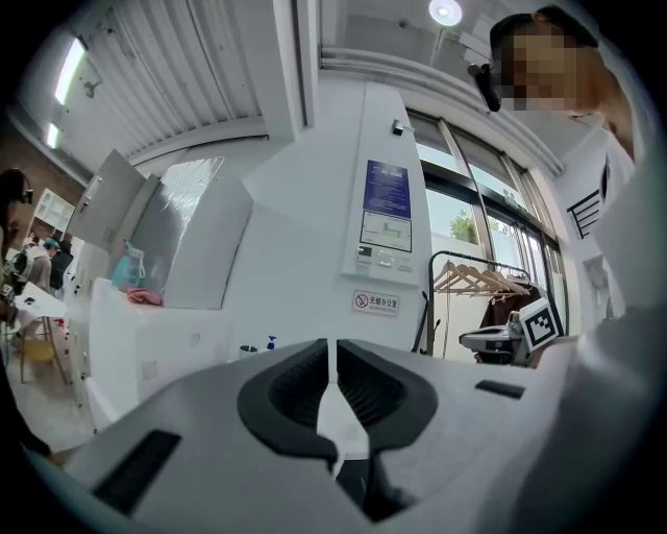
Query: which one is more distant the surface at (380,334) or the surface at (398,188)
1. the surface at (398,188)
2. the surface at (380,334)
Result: 1.
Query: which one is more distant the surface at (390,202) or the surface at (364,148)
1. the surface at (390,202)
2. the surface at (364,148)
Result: 2.
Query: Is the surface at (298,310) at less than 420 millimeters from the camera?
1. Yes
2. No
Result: 2.
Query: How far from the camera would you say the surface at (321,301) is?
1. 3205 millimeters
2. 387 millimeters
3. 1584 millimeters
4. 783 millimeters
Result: 4.
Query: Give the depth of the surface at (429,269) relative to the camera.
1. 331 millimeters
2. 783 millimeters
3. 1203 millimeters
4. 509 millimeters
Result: 2.
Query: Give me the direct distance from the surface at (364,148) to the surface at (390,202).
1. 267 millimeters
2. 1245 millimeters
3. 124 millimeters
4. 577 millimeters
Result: 4.
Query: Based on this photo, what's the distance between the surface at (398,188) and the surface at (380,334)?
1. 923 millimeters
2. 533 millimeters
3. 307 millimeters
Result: 1.
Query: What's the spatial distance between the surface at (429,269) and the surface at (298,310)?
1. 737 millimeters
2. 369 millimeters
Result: 1.
